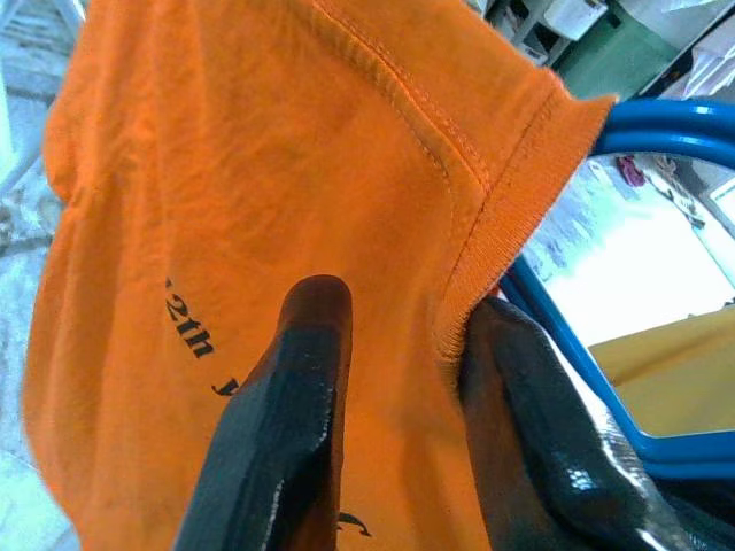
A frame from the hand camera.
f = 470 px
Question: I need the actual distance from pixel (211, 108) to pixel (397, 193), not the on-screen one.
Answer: A string stretched from pixel (211, 108) to pixel (397, 193) would measure 8.5 centimeters.

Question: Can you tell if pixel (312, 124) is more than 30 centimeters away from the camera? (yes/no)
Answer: No

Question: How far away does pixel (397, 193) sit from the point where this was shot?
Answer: The camera's distance to pixel (397, 193) comes out to 10.8 centimeters.

